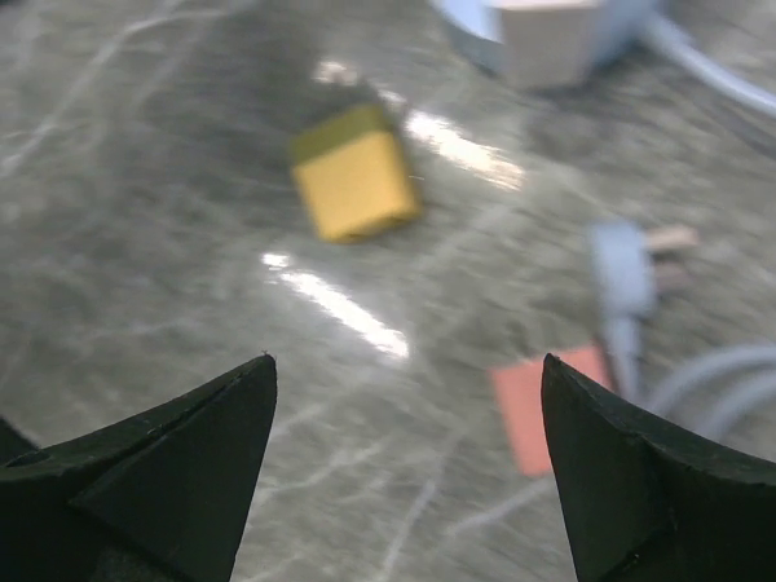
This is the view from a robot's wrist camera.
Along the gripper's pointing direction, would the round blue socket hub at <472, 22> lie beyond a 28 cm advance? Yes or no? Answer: No.
